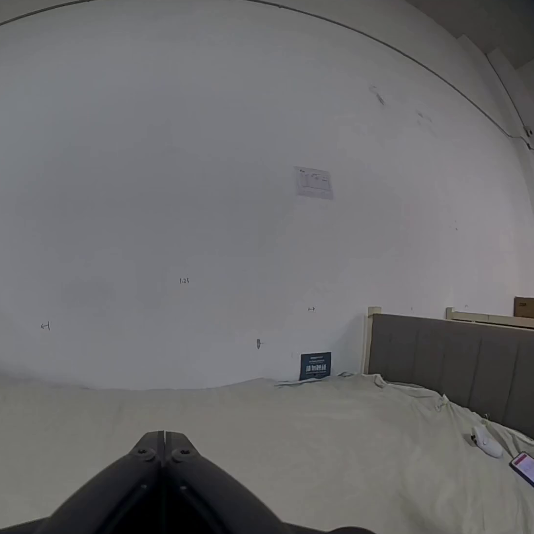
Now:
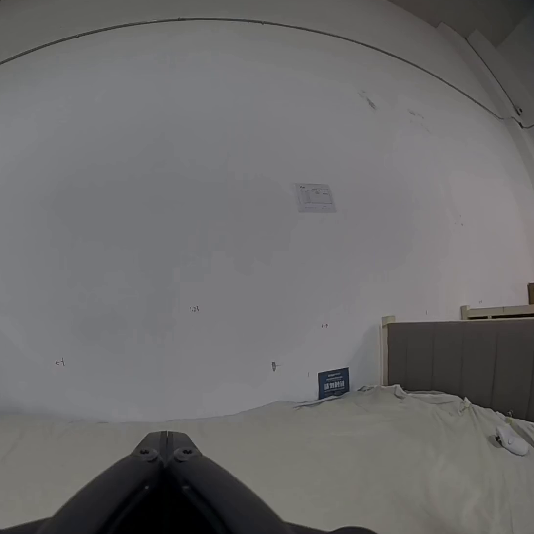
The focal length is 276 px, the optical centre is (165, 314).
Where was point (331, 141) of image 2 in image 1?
[335, 130]
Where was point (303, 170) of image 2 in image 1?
[305, 154]
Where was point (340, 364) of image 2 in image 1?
[323, 348]
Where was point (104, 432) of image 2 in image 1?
[86, 398]
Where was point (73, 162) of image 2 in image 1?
[72, 125]
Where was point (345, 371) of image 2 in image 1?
[327, 355]
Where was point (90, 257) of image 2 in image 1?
[83, 221]
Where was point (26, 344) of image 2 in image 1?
[11, 306]
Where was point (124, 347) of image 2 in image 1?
[111, 314]
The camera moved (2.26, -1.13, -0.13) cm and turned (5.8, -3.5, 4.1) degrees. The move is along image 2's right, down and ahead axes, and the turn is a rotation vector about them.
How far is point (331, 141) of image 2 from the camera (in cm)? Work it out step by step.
Match in image 1: (335, 130)
Lens distortion: too large to triangulate
Estimated depth ≈ 118.8 cm
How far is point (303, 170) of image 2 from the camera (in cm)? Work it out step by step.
Match in image 1: (305, 154)
Lens distortion: too large to triangulate
Estimated depth ≈ 119.4 cm
